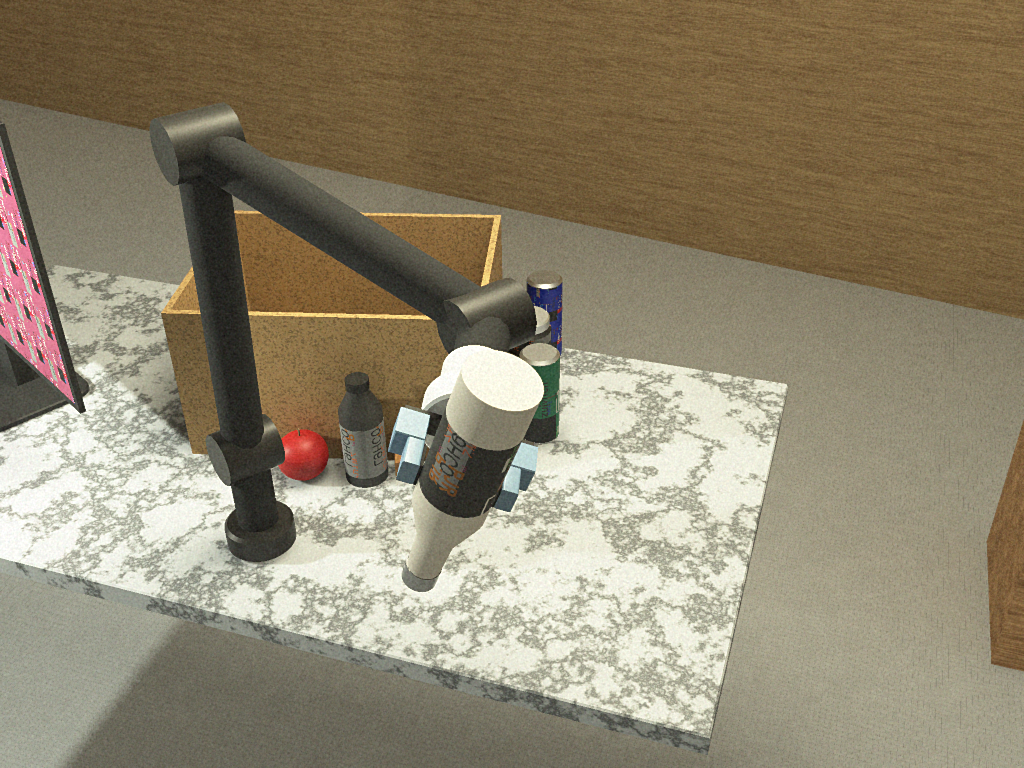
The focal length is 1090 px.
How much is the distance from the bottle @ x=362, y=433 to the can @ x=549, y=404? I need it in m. 0.25m
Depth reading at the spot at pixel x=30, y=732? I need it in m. 2.25m
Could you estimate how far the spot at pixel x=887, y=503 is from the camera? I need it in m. 2.81m
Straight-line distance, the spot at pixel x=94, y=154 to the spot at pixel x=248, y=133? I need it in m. 0.71m
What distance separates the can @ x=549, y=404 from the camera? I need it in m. 1.44m
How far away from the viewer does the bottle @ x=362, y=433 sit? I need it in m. 1.36m
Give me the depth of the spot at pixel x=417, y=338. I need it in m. 1.35m
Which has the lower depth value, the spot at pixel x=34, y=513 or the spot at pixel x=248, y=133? the spot at pixel x=34, y=513
